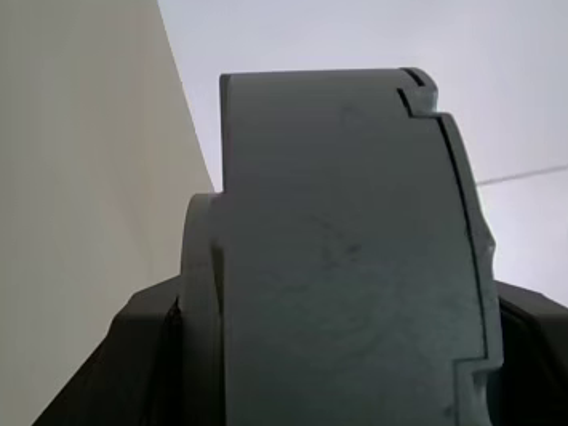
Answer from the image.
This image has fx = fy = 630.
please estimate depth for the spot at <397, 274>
Roughly 7.3cm
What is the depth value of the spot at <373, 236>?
Roughly 7.6cm
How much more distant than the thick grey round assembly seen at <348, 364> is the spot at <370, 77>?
Roughly 2.8cm
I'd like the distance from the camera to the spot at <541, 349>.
Roughly 7.4cm
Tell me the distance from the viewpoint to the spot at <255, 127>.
Roughly 8.8cm
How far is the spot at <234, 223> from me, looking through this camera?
Roughly 7.7cm
